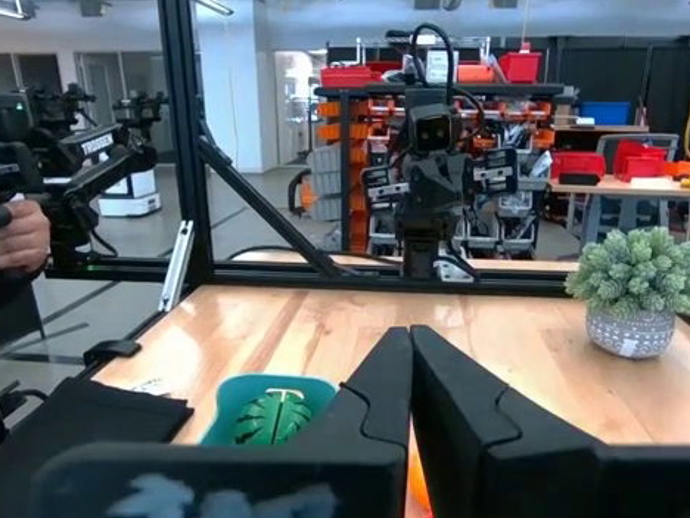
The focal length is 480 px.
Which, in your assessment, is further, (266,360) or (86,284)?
(86,284)

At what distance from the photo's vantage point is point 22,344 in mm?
2353

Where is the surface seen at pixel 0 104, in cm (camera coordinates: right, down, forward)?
(-47.0, -21.2, 66.4)

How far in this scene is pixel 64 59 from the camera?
4779 millimetres

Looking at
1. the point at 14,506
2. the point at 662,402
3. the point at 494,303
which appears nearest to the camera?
the point at 14,506

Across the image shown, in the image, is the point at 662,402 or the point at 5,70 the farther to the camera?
the point at 5,70

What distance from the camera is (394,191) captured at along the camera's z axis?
0.561m

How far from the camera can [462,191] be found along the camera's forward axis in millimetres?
523

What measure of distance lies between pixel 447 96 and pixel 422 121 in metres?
0.056

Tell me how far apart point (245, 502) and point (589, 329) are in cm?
61.7

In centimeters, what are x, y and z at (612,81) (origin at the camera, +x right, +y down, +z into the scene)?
(211.8, -140.0, 369.6)

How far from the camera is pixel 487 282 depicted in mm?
739

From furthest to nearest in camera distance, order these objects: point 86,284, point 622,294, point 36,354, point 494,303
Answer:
point 86,284
point 36,354
point 494,303
point 622,294

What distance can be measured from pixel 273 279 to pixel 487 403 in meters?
0.728

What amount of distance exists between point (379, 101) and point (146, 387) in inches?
84.74

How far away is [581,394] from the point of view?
47.6cm

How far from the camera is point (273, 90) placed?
4959 millimetres

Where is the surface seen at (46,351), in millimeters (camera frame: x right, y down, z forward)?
(-1398, 435, 2266)

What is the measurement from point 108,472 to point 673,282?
578 mm

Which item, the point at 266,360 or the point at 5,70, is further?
the point at 5,70

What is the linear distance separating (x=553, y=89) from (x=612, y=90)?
208.8 cm

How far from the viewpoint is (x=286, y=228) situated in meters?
0.756

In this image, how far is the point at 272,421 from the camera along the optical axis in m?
0.357
